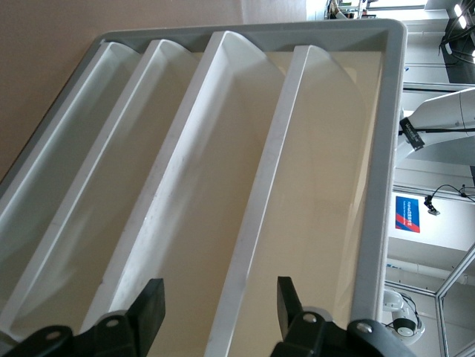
To line the gripper up with the top drawer at (326, 193) in its own frame, it must move 5.1 cm up.
With the gripper as reference, the top drawer at (326, 193) sits to the right.
Only counting the approach direction, the top drawer at (326, 193) is forward of the fingertip plane by 4.5 cm.
